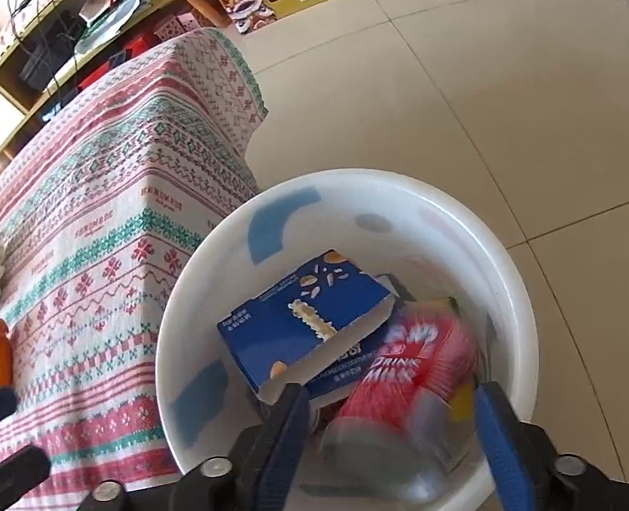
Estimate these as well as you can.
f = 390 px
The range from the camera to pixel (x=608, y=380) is 0.349 m.
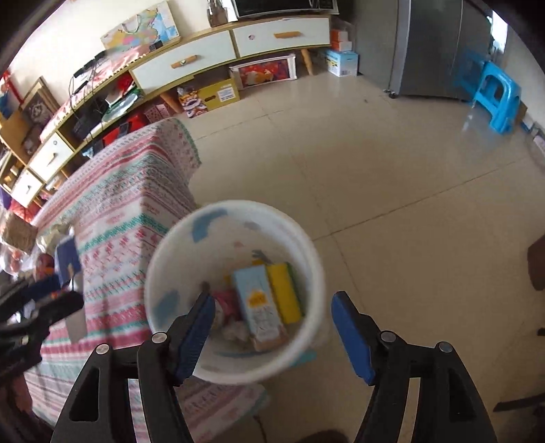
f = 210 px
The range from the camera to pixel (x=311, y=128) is 0.749 m.
